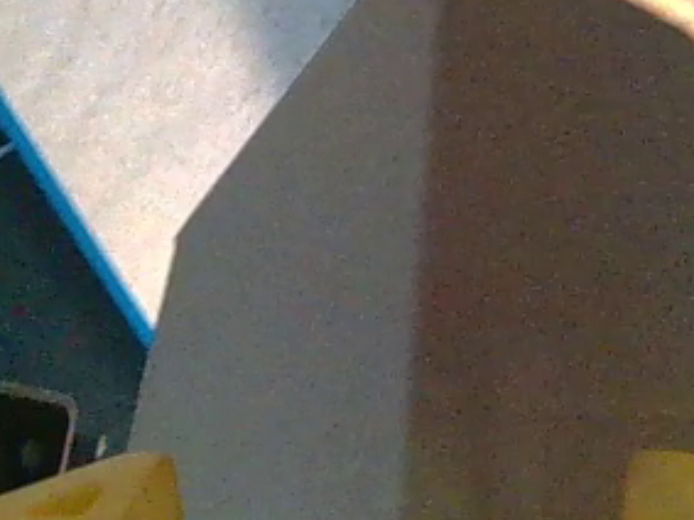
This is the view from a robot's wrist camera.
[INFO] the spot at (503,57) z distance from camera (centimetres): 13.3
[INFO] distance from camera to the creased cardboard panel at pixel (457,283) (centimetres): 11.8
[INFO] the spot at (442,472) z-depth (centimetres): 10.9
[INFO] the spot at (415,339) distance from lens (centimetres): 11.3
